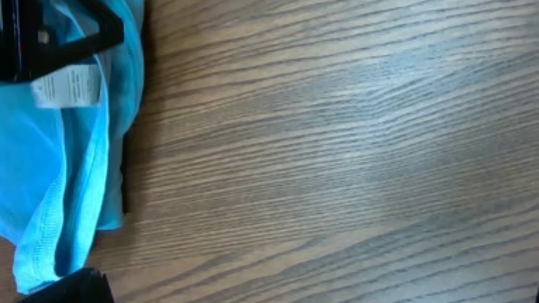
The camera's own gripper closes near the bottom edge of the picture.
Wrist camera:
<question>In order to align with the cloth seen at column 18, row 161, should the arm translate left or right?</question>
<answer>The cloth seen at column 18, row 161 is positioned to the gripper's left.</answer>
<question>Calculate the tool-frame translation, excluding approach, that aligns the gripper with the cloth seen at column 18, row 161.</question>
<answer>The alignment correction needed for the cloth seen at column 18, row 161 in the gripper's frame is 8.3 in left and 3.2 in down.</answer>
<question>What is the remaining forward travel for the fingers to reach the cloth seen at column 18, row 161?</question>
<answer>Moving straight along its axis, the tool tip reaches the level of the cloth seen at column 18, row 161 after 8.0 in.</answer>
